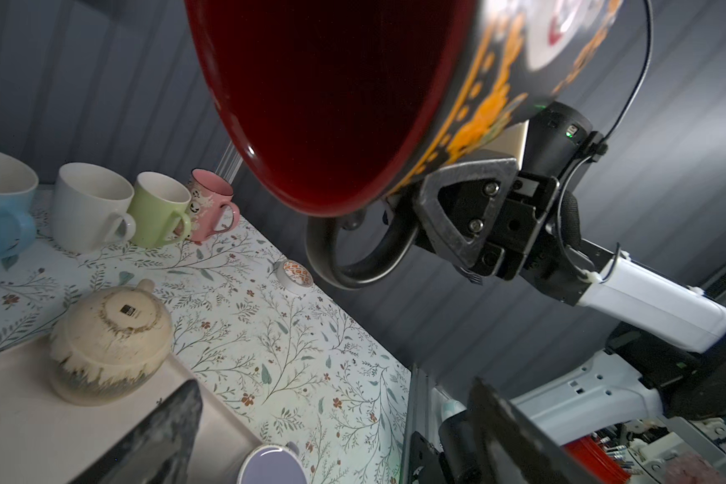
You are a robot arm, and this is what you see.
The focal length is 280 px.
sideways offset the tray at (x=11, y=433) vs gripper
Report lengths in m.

Should be 0.272 m left.

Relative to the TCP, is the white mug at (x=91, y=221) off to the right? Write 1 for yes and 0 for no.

0

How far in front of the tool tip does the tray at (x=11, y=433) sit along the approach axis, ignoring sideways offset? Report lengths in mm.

Approximately 77 mm.

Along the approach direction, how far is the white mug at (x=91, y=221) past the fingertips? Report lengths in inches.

11.0 in in the pointing direction.

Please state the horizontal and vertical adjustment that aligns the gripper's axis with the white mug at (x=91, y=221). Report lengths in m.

You'd move 0.325 m left and 0.067 m down.

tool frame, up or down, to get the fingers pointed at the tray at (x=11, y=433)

Go down.

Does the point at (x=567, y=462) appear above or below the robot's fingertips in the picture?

The point at (x=567, y=462) appears below the robot's fingertips in the picture.

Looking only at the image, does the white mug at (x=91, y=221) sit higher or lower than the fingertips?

In the image, the white mug at (x=91, y=221) appears higher than the fingertips.

